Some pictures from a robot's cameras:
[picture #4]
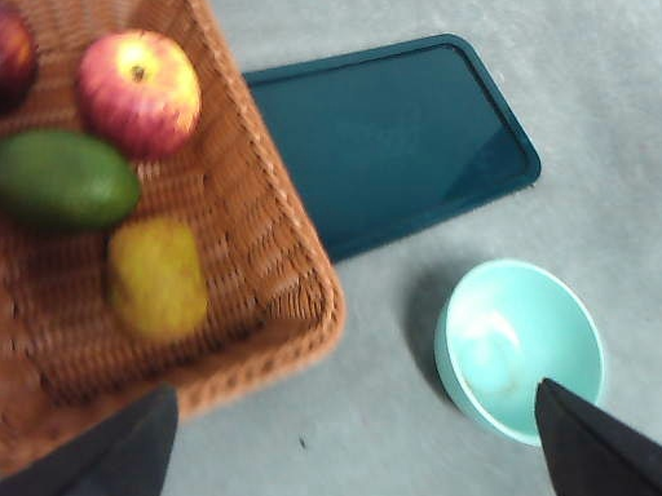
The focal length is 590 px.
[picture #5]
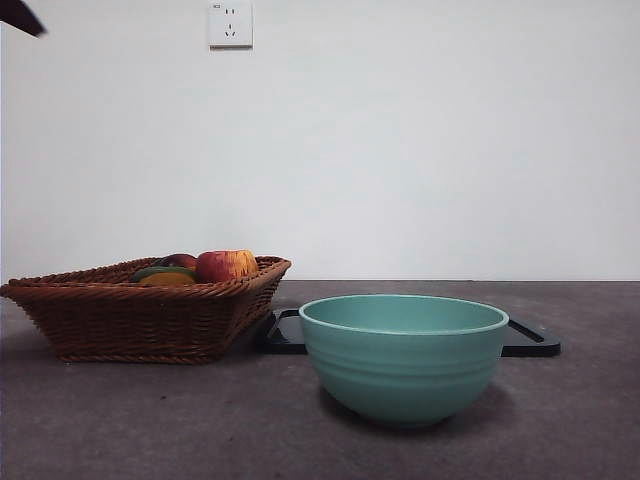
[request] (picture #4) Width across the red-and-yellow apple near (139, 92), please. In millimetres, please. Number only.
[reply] 68
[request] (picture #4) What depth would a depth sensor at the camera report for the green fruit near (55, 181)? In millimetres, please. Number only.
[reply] 314
